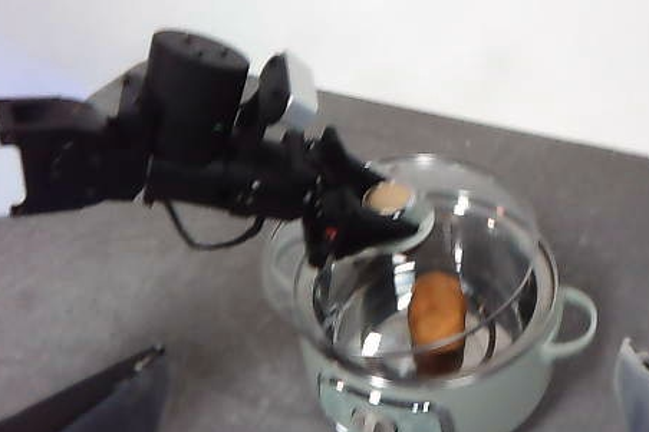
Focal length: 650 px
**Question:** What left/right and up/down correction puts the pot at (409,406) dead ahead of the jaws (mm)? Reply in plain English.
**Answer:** About 4 mm right and 235 mm down.

